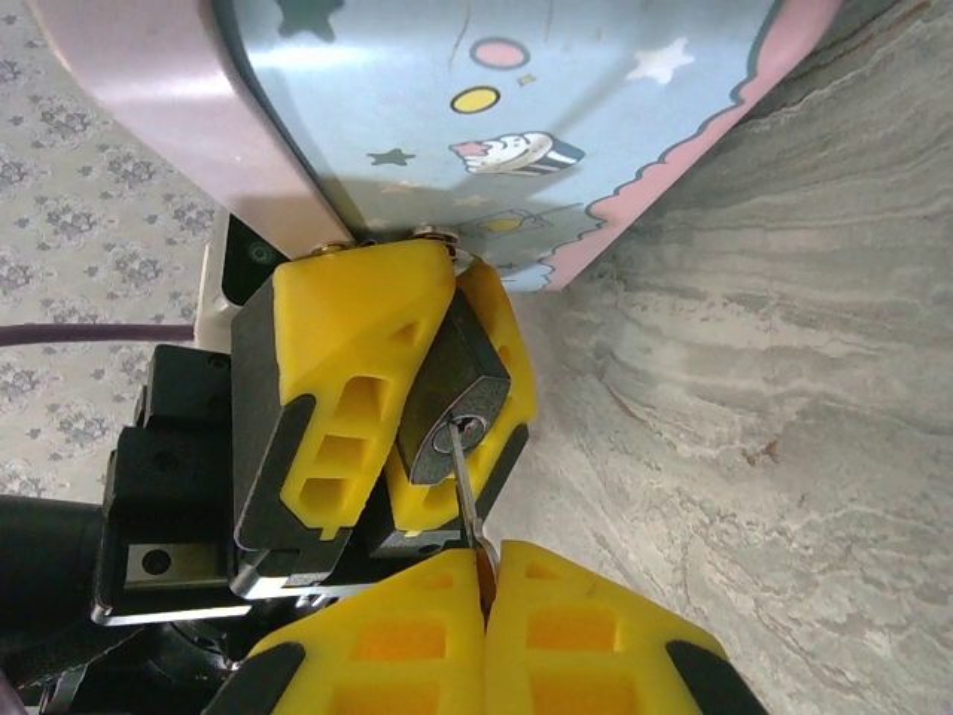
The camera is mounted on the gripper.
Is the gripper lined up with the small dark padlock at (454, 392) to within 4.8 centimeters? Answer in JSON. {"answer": true}
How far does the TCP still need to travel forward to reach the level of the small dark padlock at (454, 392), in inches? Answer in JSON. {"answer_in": 1}
